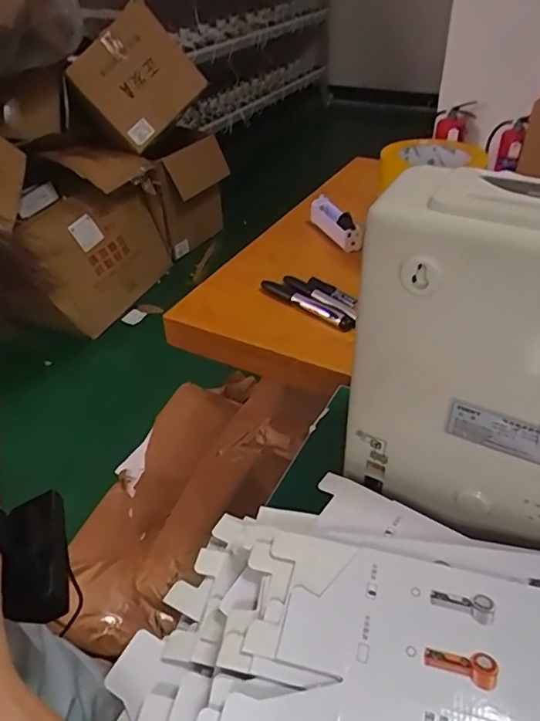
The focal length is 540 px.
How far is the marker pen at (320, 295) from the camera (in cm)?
61.8
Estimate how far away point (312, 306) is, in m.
0.61
